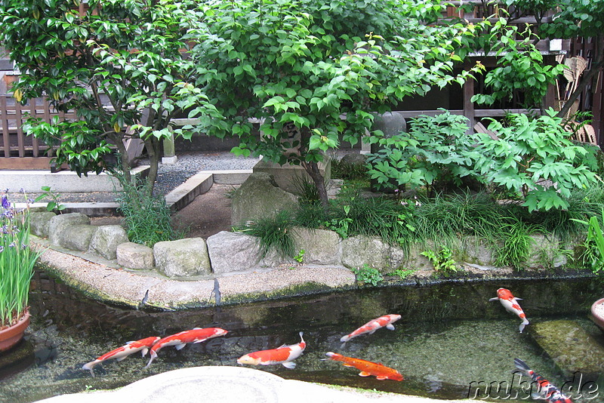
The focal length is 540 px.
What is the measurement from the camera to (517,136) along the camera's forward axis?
541 centimetres

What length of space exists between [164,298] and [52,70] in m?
2.72

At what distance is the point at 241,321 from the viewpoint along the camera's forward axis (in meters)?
4.70

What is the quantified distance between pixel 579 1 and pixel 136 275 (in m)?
6.12

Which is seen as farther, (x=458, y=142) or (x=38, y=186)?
(x=38, y=186)

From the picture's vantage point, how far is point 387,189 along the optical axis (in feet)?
23.1

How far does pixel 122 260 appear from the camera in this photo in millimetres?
5566

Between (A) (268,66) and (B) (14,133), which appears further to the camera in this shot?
(B) (14,133)

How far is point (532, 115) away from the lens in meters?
6.85

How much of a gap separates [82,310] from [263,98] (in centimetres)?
258

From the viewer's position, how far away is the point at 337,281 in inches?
210

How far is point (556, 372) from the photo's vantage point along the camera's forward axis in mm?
3742

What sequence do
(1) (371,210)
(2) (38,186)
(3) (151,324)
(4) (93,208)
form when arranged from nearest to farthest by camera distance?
(3) (151,324) → (1) (371,210) → (4) (93,208) → (2) (38,186)

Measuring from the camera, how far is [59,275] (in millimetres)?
5562

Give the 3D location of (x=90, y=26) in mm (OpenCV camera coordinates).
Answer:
(-2147, -1786, 5457)

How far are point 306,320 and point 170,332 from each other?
1165 mm

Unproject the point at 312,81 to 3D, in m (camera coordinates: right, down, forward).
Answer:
(0.09, -1.09, 4.90)

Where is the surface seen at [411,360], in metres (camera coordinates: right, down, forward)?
(0.82, 1.19, 4.01)

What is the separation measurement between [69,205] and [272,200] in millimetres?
3128

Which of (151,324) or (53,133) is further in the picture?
(53,133)

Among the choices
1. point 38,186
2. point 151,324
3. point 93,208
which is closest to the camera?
point 151,324

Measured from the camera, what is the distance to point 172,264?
536 centimetres

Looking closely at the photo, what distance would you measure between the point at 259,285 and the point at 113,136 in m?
2.67
